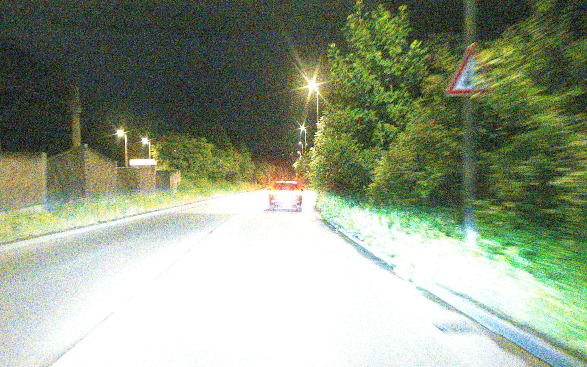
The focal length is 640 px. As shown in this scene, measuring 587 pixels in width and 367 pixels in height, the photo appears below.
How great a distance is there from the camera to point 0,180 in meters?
16.3

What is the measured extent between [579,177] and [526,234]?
986mm

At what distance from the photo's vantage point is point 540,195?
8.88m

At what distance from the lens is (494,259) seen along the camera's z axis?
29.2 ft

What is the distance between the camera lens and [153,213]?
28.6 meters

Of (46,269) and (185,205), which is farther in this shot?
(185,205)

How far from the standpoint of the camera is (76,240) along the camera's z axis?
16336 millimetres

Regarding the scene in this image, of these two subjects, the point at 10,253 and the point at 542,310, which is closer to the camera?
the point at 542,310

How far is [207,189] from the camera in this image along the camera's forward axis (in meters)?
50.6

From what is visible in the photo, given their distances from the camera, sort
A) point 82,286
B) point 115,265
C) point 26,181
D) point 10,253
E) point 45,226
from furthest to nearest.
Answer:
point 26,181 → point 45,226 → point 10,253 → point 115,265 → point 82,286

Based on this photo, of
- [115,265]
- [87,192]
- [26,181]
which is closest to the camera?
[115,265]

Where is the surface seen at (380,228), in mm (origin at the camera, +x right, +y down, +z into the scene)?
(1869, 922, 13909)

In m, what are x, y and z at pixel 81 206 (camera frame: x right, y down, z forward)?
(-6.98, 0.73, 20.87)

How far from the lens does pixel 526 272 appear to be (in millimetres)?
7804

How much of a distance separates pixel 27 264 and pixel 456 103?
8.49 metres

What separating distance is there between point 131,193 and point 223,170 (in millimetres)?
34674

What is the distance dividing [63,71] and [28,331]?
5840 centimetres

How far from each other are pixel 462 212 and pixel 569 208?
13.2 feet

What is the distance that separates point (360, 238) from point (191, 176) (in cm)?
3845

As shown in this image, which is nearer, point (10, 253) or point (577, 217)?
point (577, 217)

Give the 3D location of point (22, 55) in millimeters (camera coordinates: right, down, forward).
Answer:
(-32254, -14599, 75115)

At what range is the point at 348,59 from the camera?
19.3m

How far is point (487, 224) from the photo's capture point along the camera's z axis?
931 cm
